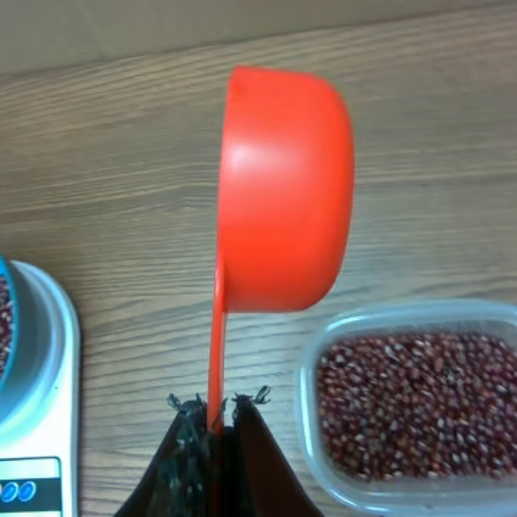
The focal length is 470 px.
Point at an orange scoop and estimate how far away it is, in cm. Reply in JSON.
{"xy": [287, 135], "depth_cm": 9.0}
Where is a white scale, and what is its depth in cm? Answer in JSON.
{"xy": [7, 476], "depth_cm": 35.2}
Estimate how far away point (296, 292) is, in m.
0.10
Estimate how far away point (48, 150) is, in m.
0.46
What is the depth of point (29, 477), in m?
0.35
